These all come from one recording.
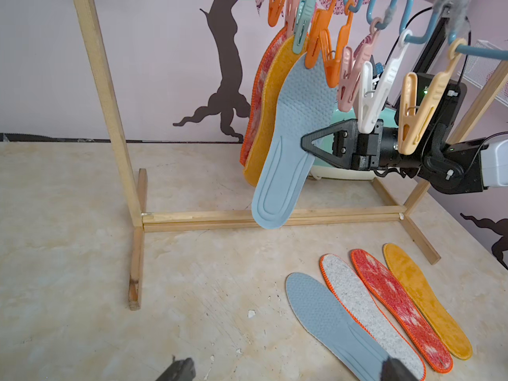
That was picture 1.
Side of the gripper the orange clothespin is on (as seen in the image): right
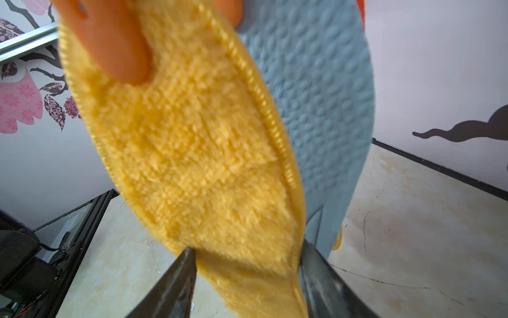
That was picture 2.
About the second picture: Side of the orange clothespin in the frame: left.
